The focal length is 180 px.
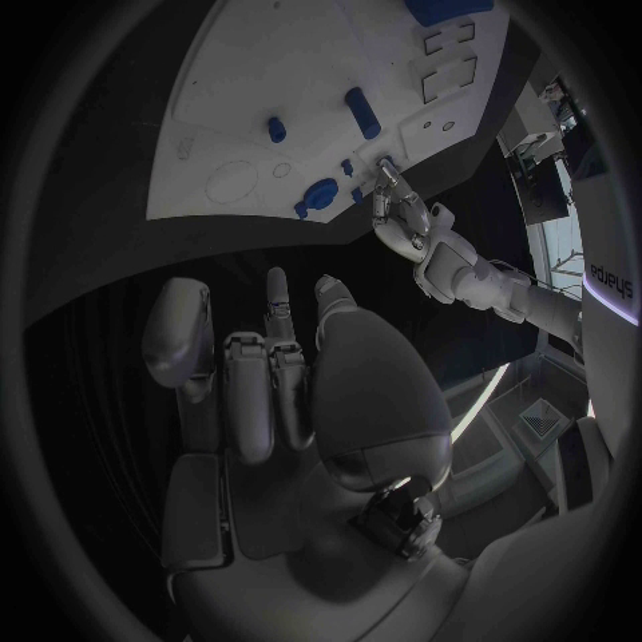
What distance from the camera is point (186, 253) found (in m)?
0.243

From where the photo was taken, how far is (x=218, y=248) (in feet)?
0.960

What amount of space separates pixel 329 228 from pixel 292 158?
353 millimetres

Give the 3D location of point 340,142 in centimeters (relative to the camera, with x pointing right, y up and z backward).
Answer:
(2.8, 17.9, -18.1)

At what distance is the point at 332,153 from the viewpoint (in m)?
0.197

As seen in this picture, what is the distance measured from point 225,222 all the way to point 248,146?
0.411 ft

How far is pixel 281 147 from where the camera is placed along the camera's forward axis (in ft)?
0.460

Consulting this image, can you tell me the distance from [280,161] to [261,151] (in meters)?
0.031

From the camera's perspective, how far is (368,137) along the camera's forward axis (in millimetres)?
117

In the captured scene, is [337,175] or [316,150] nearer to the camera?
[316,150]

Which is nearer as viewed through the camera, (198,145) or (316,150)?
(198,145)

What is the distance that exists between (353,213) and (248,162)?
14.68 inches

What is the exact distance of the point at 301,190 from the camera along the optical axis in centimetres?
25.2

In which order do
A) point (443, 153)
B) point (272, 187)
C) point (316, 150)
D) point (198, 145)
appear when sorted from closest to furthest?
point (198, 145)
point (316, 150)
point (272, 187)
point (443, 153)

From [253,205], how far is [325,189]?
113 millimetres

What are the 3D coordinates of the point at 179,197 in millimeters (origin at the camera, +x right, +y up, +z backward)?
(-146, 105, -138)

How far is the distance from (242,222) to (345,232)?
0.432 meters

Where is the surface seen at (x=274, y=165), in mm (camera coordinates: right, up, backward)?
(-50, 145, -175)

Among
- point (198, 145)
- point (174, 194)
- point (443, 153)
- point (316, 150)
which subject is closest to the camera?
point (198, 145)

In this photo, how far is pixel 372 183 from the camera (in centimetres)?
32.1

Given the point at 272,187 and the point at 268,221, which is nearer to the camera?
the point at 272,187

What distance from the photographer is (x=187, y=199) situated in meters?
0.148

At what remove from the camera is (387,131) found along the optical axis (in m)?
0.178
